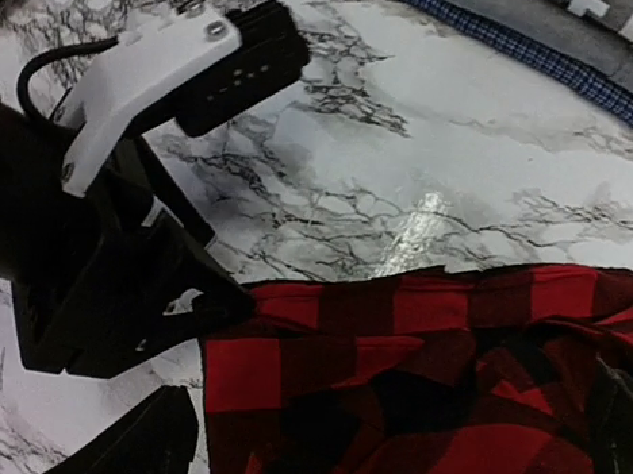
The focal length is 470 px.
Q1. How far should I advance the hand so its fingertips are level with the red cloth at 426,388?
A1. 2.9 in

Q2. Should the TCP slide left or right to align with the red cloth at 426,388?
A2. right

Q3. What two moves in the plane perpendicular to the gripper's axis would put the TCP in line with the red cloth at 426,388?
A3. right 0.8 in, down 3.2 in

